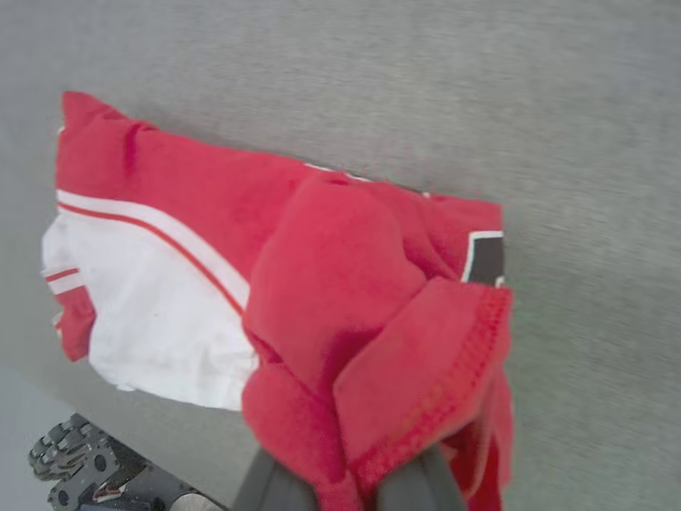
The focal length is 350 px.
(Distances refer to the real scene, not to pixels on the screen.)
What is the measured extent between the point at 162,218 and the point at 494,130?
0.173 m

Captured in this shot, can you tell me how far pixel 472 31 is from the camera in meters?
0.180

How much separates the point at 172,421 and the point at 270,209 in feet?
0.523

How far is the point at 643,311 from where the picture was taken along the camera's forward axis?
14.5cm

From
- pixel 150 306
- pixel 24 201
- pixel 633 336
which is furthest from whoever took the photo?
pixel 24 201

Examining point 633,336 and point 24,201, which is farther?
point 24,201

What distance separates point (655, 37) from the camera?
0.157 m

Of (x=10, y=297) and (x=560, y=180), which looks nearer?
(x=560, y=180)

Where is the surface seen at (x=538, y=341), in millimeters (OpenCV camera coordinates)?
(88, 38, 154)

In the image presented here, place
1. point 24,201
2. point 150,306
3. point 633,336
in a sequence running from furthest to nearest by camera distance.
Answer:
point 24,201, point 150,306, point 633,336

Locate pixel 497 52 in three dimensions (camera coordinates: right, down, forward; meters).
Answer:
(0.079, -0.103, 0.175)

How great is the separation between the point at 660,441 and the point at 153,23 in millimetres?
380

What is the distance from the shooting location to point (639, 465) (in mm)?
140

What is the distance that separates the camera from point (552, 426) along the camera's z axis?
0.496 ft

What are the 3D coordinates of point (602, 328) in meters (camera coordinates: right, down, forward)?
(0.112, 0.031, 0.148)

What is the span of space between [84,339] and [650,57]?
0.351 m

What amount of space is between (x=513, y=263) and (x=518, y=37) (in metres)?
0.115

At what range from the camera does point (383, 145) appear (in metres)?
0.184

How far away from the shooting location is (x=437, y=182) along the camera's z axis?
0.568ft

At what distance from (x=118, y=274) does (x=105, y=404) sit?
11.4cm

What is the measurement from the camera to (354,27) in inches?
7.82

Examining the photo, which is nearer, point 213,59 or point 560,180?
point 560,180

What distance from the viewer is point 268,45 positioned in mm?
213
